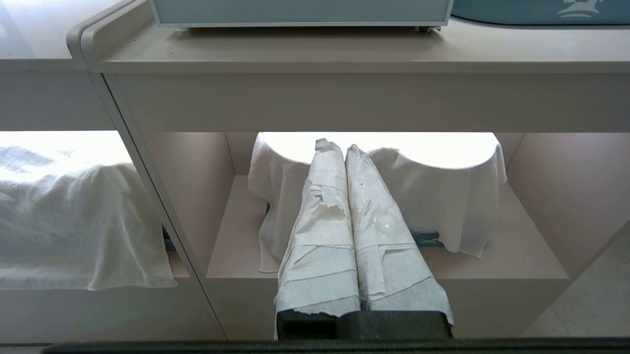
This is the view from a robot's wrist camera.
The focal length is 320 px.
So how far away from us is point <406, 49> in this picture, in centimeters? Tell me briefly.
That's 39.4 cm.
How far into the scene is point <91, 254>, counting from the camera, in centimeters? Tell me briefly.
It's 70.6 cm away.
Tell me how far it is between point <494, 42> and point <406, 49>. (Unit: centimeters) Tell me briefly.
It's about 12.6 cm.
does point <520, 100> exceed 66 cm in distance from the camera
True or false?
False
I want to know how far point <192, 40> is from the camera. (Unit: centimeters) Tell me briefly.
Its depth is about 41.8 cm.
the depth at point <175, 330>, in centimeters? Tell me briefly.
90.3 cm, roughly.
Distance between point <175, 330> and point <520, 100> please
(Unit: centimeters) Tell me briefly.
About 98.7 cm apart.
